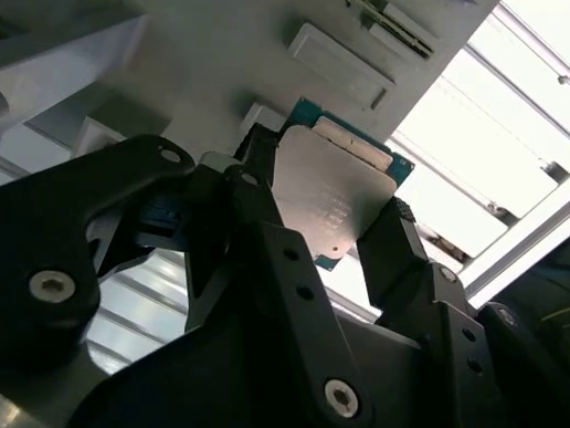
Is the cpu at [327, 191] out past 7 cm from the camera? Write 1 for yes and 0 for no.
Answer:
1
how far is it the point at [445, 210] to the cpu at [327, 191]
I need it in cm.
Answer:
16 cm
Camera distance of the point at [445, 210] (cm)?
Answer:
28 cm
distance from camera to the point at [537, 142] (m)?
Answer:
0.25 m
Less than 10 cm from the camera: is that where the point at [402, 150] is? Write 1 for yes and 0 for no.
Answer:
0
